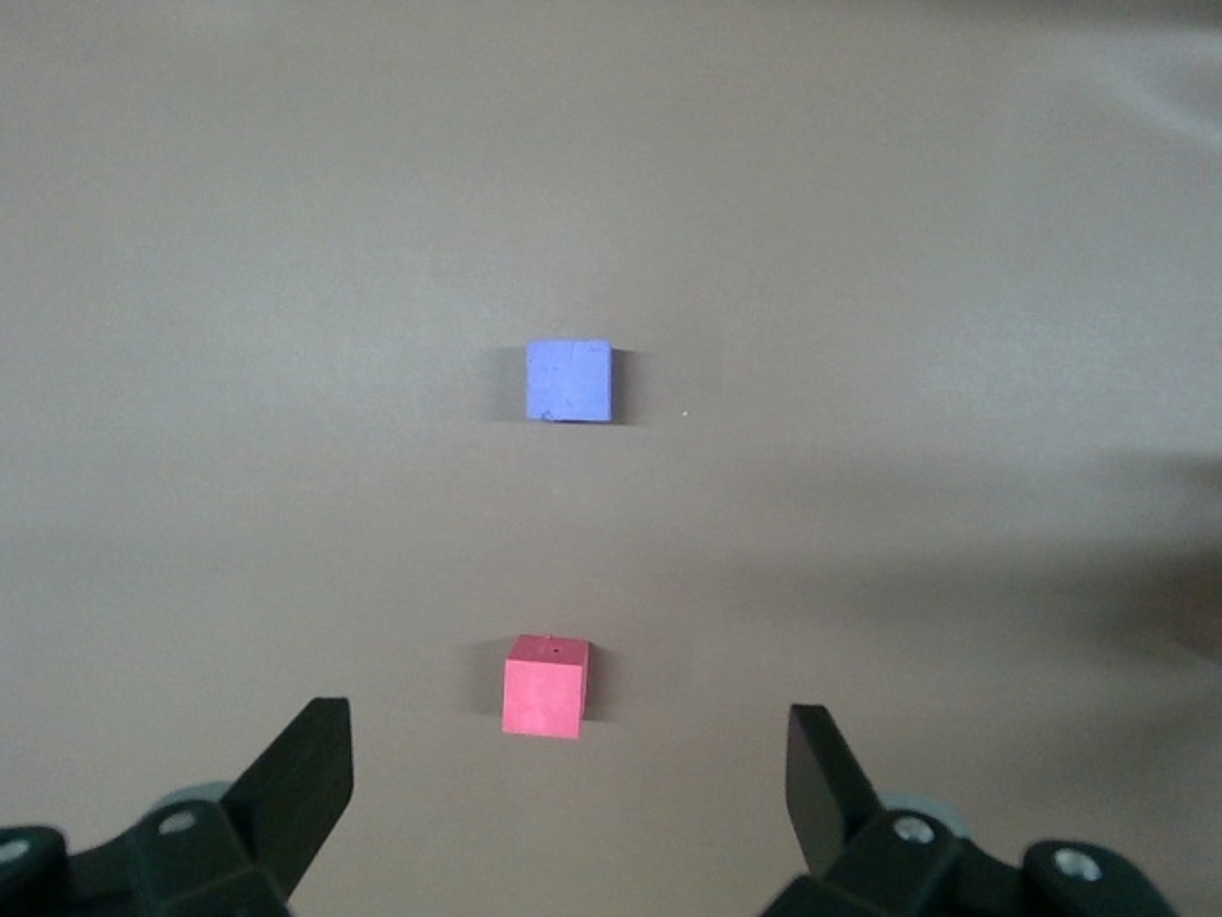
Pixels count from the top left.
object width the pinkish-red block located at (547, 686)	2.5 inches
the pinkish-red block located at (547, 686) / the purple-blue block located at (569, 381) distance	9.2 inches
